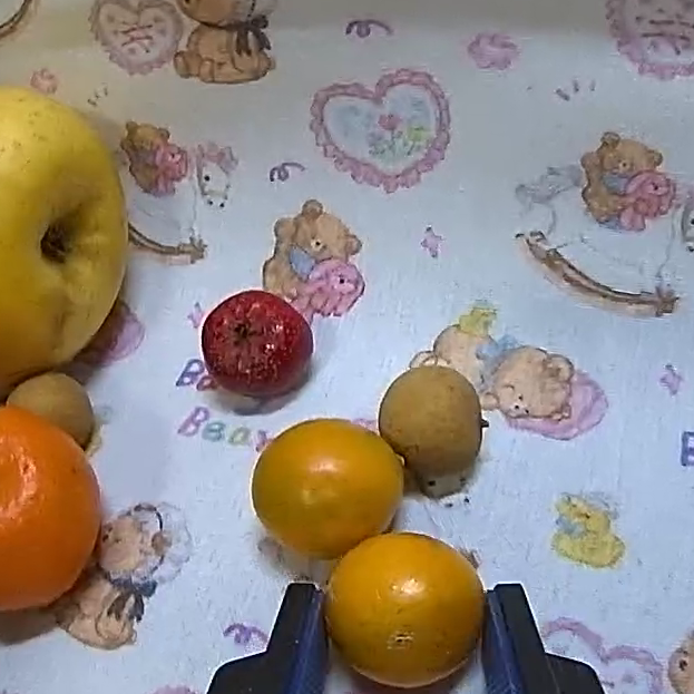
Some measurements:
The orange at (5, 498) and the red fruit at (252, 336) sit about 2.7 in from each other.
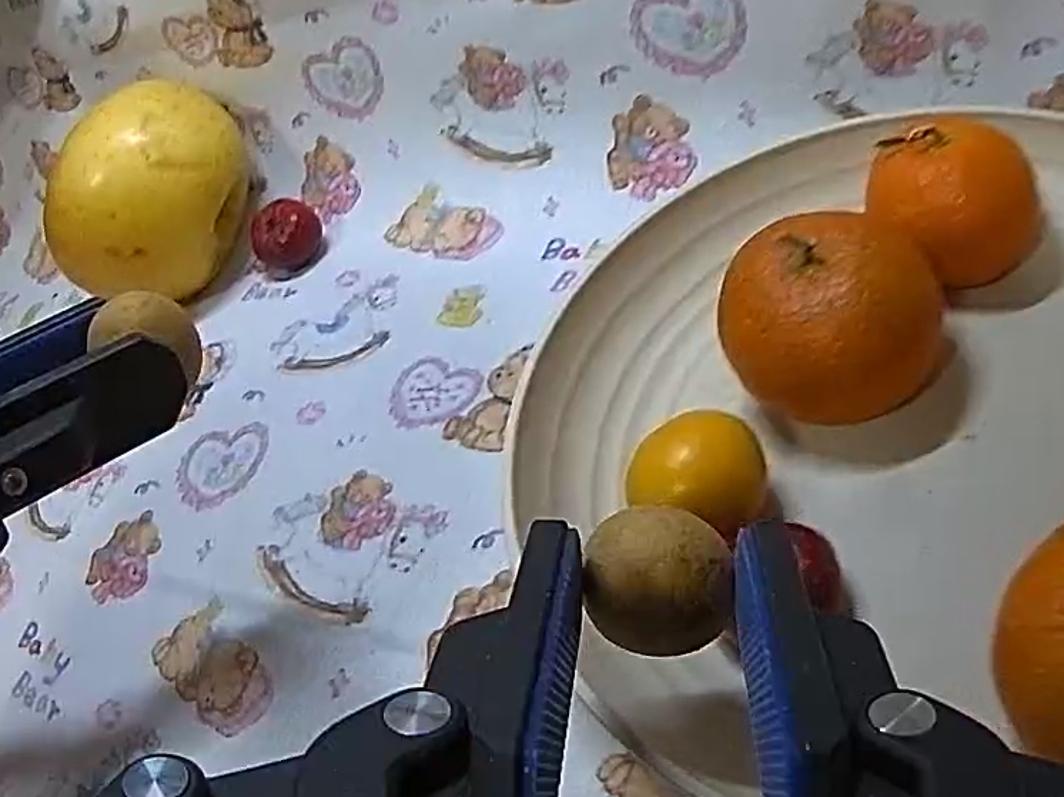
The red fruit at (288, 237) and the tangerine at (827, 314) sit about 8.3 in from each other.
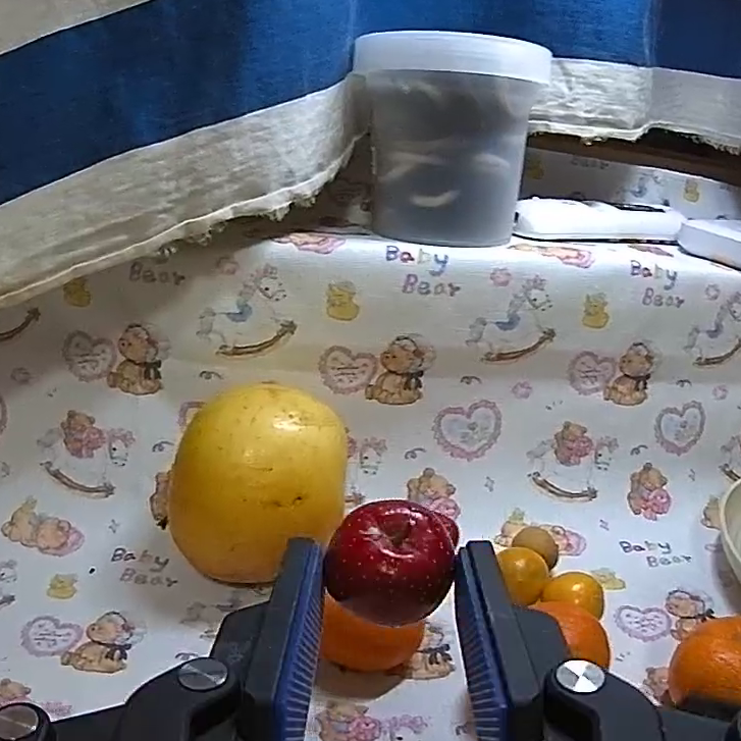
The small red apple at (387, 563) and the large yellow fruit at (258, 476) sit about 5.3 in from each other.
